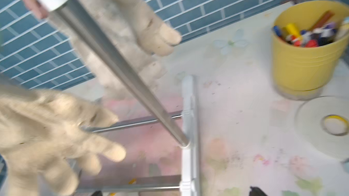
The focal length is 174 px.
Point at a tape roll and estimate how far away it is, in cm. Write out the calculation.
Pixel: (335, 125)
Endpoints: (329, 96), (347, 158)
Size in the image = sqrt((347 - 329)**2 + (158 - 96)**2) = 65 px
Real size ~ 11.6 cm
Distance = focal length * real size / size in the image = 174 * 11.6 / 65 = 31.1 cm
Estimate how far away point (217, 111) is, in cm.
44.8
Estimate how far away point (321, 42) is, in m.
0.314
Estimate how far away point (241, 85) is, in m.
0.461
